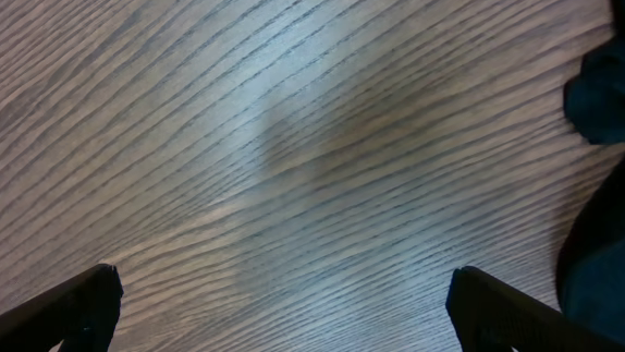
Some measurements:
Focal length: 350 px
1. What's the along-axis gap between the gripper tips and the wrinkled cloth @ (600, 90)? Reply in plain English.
Estimated 0.104 m.
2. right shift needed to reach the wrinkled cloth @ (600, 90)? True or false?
True
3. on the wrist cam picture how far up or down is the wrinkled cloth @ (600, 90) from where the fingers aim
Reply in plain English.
Just 0.027 m up.
